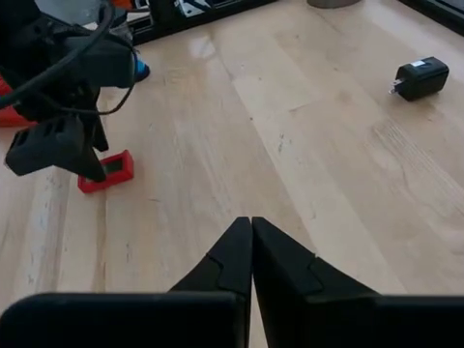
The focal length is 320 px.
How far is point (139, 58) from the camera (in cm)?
55.5
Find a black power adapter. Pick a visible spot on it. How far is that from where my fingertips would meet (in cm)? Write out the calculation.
Where the fingertips would meet: pixel (249, 230), depth ≈ 10.9 cm
Black power adapter: pixel (420, 80), depth ≈ 33.0 cm
Forward = object depth − fingertip depth = 33.0 − 10.9 = 22.1 cm
Right of the fingertips ≈ 20.3 cm
Down from the fingertips ≈ -12.1 cm
Straight-line distance = √(forward² + right² + down²) = √(22.1² + 20.3² + (-12.1)²) = 32.4 cm
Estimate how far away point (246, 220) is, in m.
0.103
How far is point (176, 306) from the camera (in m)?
0.035
